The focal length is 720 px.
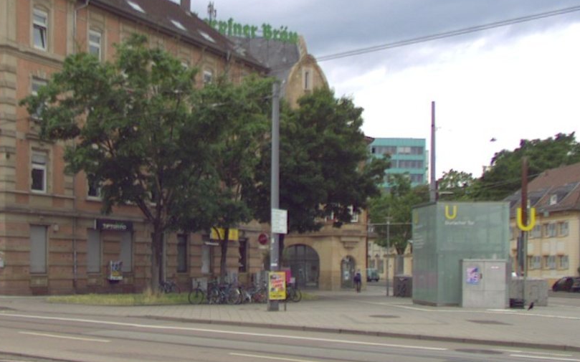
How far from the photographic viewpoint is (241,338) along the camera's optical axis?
1616cm

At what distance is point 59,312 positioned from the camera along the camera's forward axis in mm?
24104

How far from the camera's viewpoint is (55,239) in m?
34.5

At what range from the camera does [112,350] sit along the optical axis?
12590mm

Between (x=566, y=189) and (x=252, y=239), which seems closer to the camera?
(x=252, y=239)

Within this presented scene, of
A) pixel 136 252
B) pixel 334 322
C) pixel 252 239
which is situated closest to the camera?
pixel 334 322

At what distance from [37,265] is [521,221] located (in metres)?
22.9

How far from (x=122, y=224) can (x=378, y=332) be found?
2424 cm

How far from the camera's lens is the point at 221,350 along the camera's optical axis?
13410 mm

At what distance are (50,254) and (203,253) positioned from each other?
13.5 metres

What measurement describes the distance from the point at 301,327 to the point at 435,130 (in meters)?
35.9

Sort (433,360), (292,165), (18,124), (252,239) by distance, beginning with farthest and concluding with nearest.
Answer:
1. (252,239)
2. (292,165)
3. (18,124)
4. (433,360)

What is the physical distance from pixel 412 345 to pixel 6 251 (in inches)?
886

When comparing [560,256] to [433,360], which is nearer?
[433,360]

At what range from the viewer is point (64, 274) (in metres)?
35.0

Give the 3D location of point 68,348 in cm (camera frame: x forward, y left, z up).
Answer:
(1295, 419, -307)

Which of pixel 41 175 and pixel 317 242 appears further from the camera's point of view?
pixel 317 242

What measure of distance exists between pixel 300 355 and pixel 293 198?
83.6 feet

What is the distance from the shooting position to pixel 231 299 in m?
30.1

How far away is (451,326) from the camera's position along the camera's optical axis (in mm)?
19703

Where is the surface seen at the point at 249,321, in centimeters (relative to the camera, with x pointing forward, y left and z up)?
(2035, 117, -388)

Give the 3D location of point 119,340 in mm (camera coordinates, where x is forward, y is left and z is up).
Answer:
(14764, 3619, -3307)

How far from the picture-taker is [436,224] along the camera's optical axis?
30049mm
